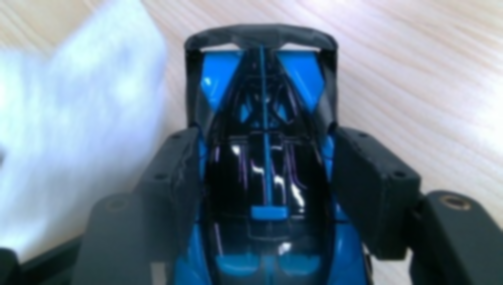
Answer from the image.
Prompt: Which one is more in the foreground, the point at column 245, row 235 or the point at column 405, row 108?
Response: point at column 245, row 235

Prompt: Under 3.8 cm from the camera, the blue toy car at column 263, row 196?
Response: nope

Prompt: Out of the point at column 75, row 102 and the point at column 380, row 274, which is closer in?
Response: point at column 380, row 274

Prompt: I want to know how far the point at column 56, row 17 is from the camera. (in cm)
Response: 18.6

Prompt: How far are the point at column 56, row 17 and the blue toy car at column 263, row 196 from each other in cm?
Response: 19.3

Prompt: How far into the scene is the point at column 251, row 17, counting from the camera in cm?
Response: 18.7

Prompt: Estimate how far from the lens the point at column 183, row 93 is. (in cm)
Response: 15.7

